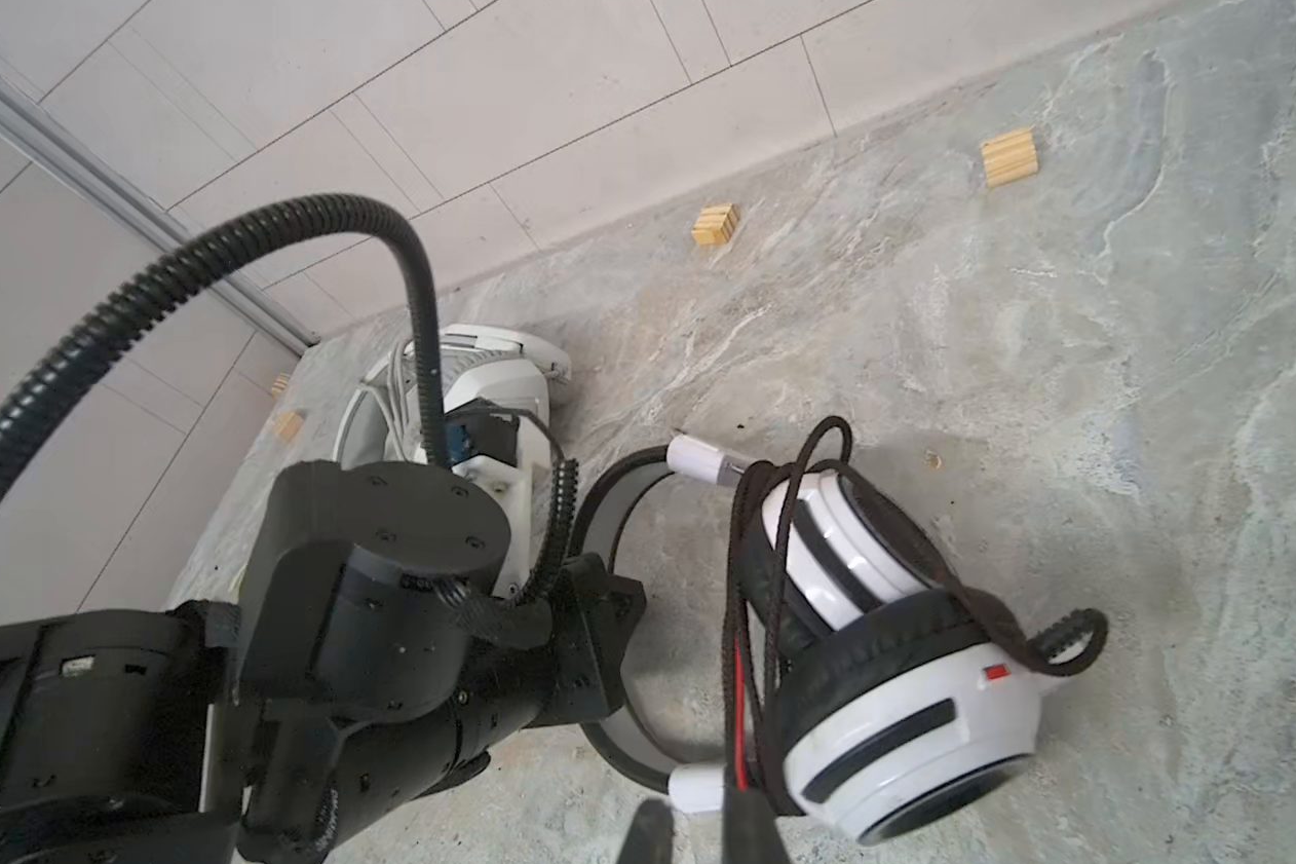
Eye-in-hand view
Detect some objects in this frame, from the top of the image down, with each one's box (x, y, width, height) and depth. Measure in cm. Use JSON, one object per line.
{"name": "small wooden block", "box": [982, 127, 56, 60], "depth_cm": 44.0}
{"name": "small wooden block", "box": [692, 203, 47, 44], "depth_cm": 56.1}
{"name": "white and black headphones", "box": [570, 418, 538, 425], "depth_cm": 21.1}

